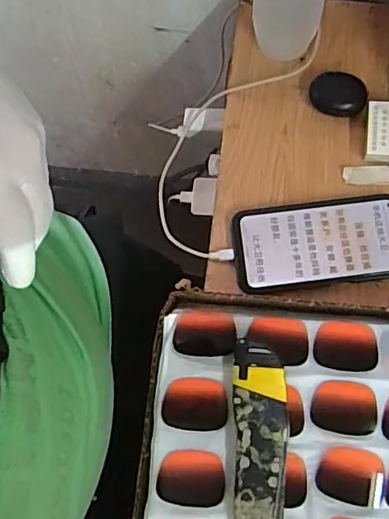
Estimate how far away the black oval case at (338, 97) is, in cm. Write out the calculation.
Opposite edges: (308, 94), (367, 94)
Physical size ≈ 6.3 cm
Size in the image = 367 - 308 = 59 px
Focal length ≈ 520 px
Distance from the camera = focal length * physical size / size in the image = 520 * 6.3 / 59 = 55.5 cm
